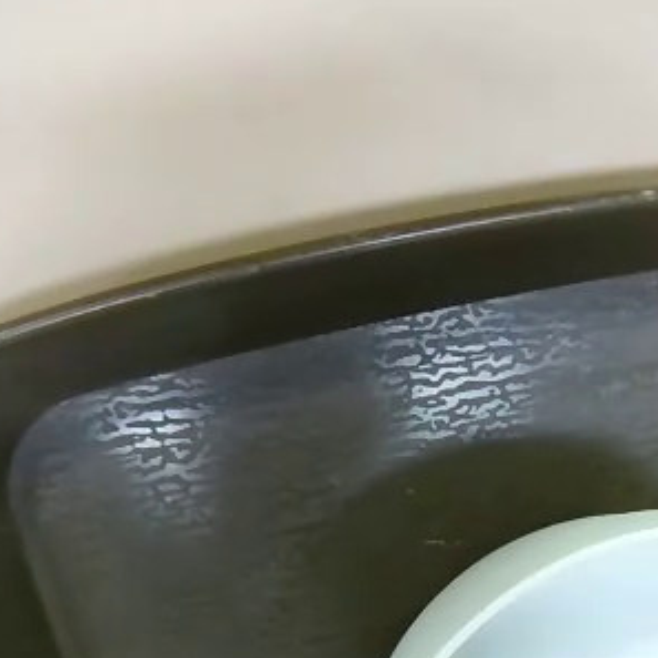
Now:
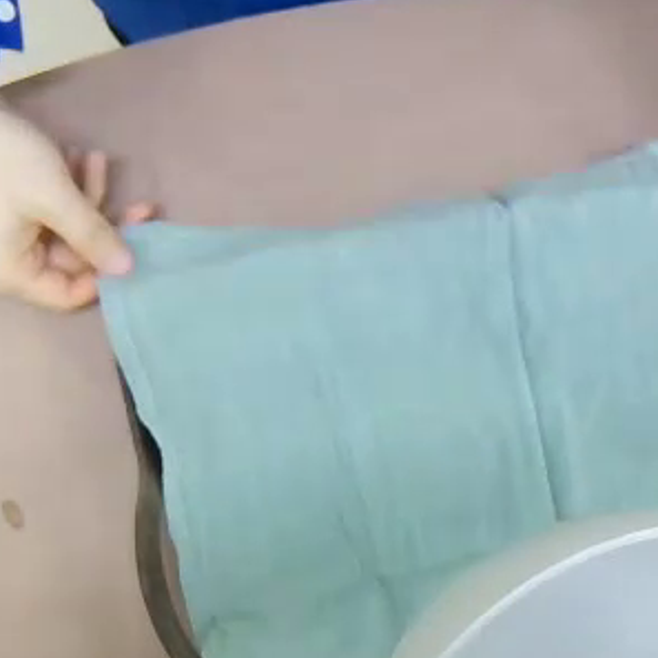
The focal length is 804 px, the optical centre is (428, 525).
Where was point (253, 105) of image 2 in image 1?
out of view
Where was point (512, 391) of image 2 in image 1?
out of view
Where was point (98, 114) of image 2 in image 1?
out of view
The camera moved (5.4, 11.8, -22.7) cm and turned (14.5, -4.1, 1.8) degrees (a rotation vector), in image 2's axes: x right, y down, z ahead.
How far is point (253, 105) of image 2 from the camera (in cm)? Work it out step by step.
In image 1: out of view, so can't triangulate
Estimated depth ~ 38.4 cm
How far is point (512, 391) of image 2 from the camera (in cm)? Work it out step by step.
In image 1: out of view, so can't triangulate
Estimated depth ~ 40.8 cm
